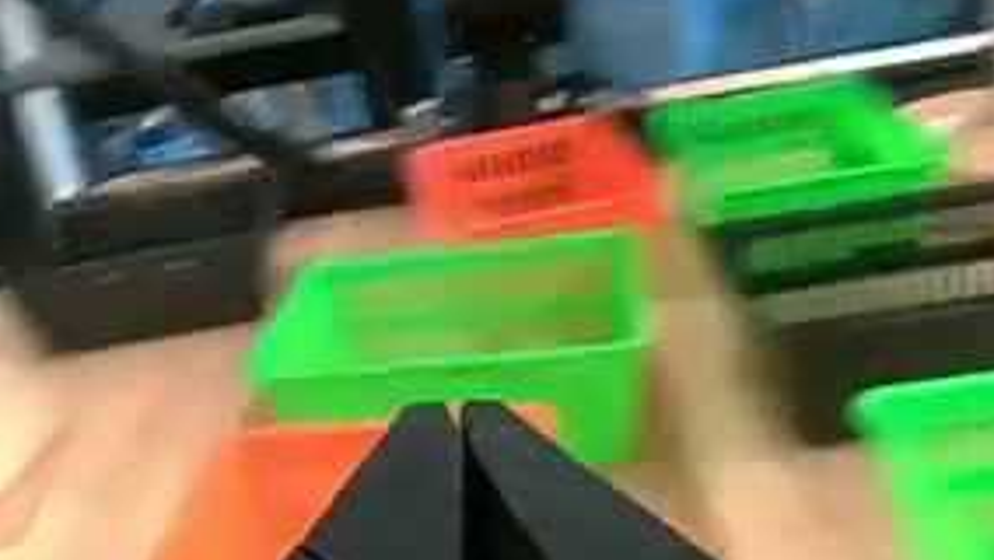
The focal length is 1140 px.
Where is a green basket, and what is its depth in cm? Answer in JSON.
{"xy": [491, 320], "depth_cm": 51.0}
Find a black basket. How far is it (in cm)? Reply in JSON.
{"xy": [834, 271], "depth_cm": 48.2}
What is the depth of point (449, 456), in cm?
9.1
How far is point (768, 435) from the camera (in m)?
0.427
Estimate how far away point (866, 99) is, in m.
0.598
